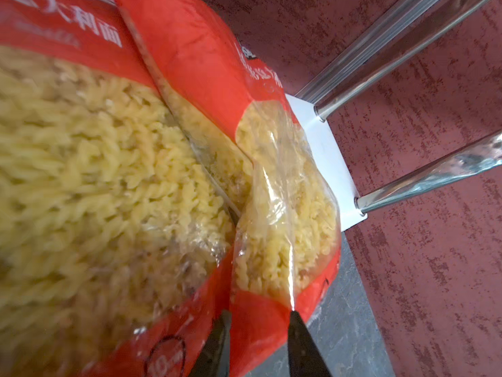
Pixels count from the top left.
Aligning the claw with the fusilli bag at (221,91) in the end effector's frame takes 0.7 inches left and 3.1 inches up.
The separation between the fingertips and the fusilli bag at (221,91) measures 4.0 inches.
